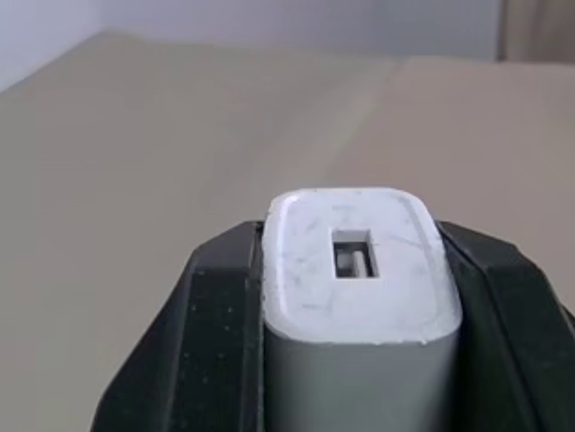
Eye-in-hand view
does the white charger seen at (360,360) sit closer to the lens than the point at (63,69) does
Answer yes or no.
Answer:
Yes.
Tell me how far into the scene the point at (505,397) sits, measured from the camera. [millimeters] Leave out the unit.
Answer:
66
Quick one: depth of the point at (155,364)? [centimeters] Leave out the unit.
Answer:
6.8
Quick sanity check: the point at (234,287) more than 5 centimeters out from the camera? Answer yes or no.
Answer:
Yes.
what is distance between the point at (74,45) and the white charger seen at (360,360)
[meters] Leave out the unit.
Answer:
0.853
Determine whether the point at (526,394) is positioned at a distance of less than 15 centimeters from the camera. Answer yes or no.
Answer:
Yes.
